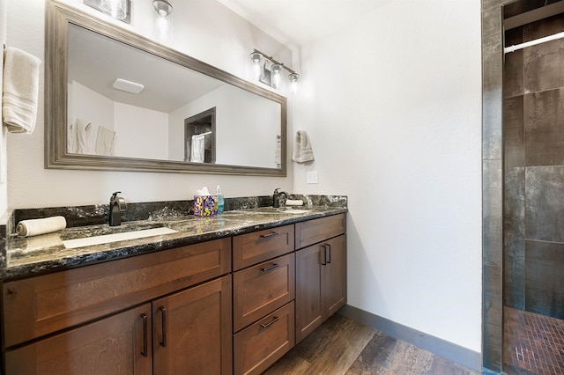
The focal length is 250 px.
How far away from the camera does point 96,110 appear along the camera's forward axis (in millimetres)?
1278

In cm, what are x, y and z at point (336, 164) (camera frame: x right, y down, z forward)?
(47, -20, 212)

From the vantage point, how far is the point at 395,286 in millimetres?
1812

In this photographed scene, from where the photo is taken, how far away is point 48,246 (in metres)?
0.81

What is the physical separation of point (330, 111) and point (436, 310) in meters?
1.69

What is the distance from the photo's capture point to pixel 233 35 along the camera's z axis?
6.28 ft

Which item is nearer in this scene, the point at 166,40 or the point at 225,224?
the point at 225,224

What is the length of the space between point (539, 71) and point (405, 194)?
5.33 ft

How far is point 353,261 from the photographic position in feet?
6.61

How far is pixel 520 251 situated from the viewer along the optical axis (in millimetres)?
2121

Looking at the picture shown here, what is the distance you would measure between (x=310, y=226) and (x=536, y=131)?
2087mm

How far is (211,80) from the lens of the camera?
1.77m

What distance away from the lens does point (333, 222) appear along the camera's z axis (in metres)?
1.87

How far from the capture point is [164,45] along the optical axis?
151 centimetres

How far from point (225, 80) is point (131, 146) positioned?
85cm

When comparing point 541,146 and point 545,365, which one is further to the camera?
point 541,146

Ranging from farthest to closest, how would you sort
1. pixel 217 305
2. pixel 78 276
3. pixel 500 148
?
pixel 500 148 → pixel 217 305 → pixel 78 276

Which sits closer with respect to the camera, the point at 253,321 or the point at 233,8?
the point at 253,321

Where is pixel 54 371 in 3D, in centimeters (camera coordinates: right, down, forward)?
(-64, 52, 70)

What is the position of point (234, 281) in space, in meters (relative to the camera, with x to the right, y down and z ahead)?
(-0.22, 0.44, 1.15)

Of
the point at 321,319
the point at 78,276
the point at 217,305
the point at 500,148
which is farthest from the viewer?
the point at 321,319

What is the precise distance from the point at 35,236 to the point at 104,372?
1.92 feet

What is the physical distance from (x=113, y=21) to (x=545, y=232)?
338cm
